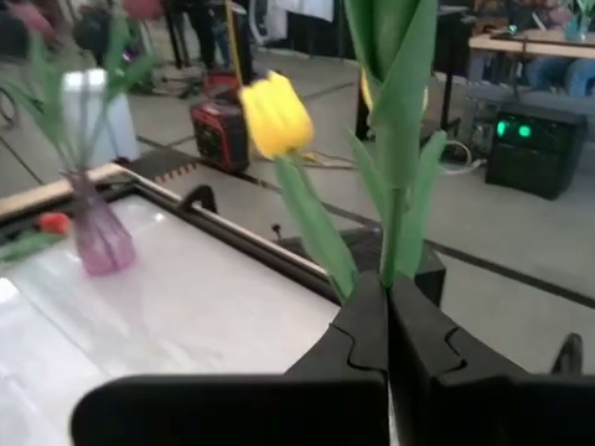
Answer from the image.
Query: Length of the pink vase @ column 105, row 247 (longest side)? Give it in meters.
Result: 0.134m
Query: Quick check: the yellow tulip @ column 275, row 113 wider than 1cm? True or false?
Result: true
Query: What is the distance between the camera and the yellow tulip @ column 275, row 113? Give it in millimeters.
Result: 218mm
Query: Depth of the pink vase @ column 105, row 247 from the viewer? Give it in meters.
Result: 0.535m
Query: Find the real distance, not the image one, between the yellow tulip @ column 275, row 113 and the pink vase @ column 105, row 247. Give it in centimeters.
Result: 43.7cm
